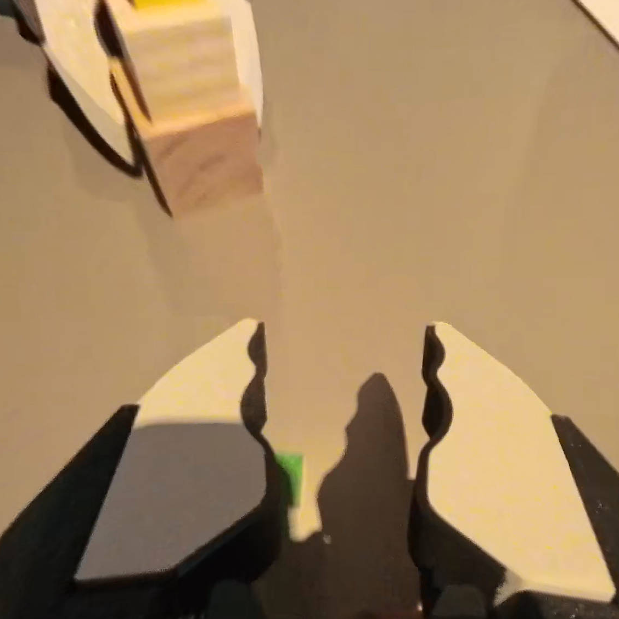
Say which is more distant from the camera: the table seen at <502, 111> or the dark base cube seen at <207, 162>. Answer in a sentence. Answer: The table is further.
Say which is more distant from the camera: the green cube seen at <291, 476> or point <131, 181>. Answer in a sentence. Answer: Point <131, 181> is further.
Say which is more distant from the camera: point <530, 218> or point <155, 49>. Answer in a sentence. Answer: Point <530, 218> is further.
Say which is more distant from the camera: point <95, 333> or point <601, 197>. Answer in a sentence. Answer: Point <601, 197> is further.
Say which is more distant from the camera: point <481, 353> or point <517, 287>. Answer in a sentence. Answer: Point <517, 287> is further.
